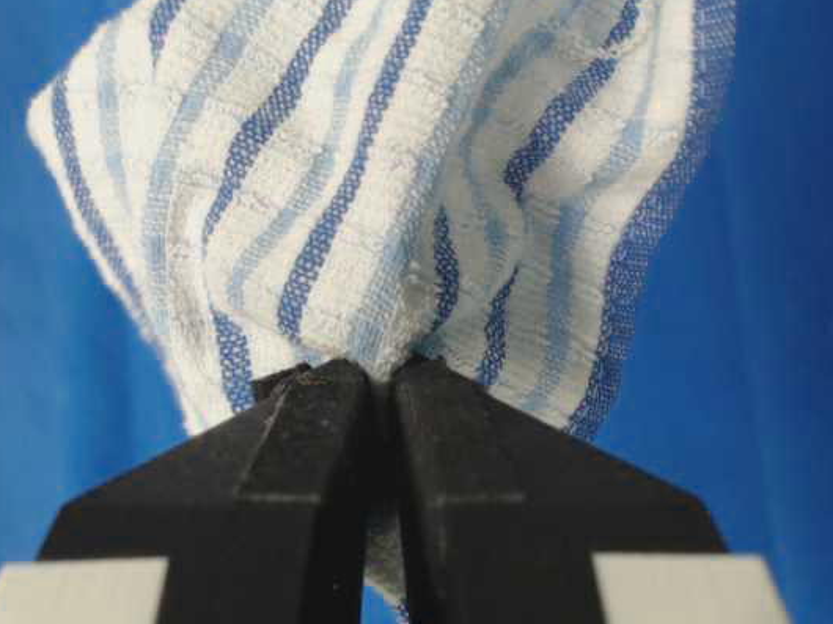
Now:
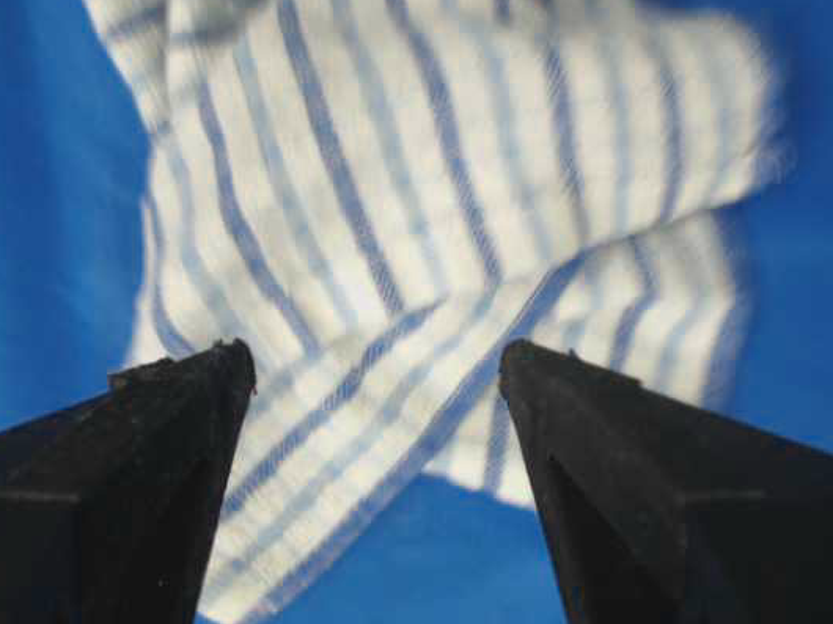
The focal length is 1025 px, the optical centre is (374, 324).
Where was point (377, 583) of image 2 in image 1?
out of view
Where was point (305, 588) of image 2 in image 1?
out of view
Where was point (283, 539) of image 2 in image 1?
out of view
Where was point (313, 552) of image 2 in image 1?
out of view
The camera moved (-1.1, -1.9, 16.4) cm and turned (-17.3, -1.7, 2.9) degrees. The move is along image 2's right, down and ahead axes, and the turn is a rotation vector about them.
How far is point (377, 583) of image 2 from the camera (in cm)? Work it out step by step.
In image 1: out of view, so can't triangulate
Depth ≈ 29.2 cm
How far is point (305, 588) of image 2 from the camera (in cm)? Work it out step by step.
In image 1: out of view, so can't triangulate
Depth ≈ 29.2 cm
